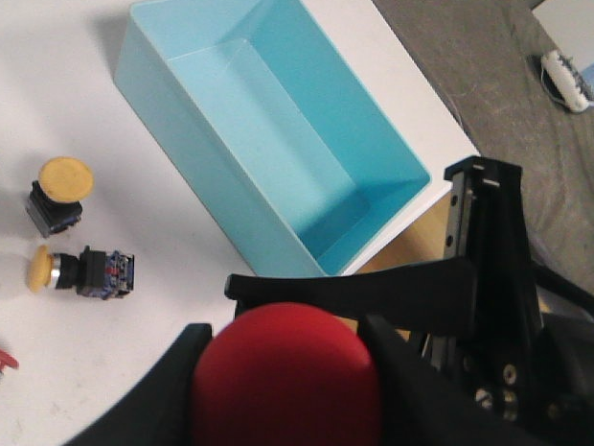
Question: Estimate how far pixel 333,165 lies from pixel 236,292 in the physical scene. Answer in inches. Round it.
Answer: 19in.

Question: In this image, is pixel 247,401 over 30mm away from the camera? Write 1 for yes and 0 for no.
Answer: 1

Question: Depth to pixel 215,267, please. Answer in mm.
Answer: 494mm.

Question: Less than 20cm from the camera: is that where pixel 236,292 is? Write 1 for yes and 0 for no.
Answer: 1

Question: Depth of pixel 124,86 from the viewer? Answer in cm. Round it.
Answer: 50cm.

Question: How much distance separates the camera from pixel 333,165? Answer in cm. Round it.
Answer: 64cm.

